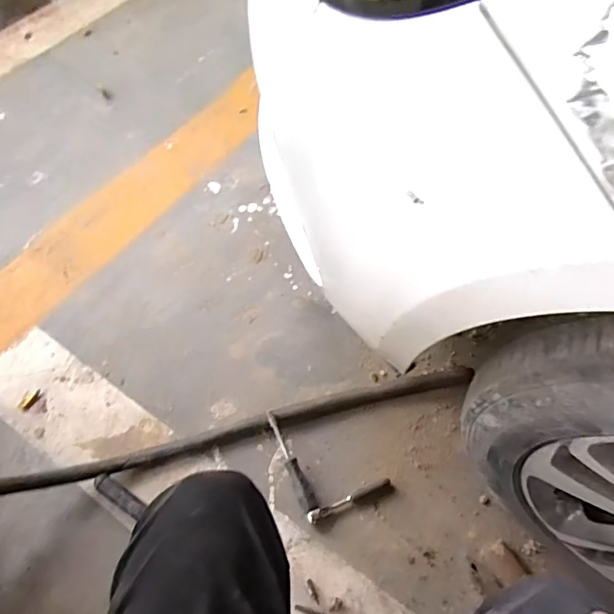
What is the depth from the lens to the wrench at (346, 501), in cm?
78.2
